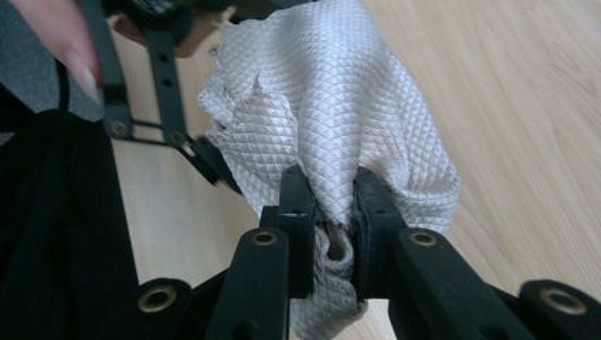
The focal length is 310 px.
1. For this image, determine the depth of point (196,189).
250 millimetres.
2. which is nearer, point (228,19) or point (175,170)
Point (228,19).
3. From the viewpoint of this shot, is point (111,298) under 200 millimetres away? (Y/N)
N.
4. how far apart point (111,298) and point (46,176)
131 millimetres.
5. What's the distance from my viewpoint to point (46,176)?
289 millimetres.
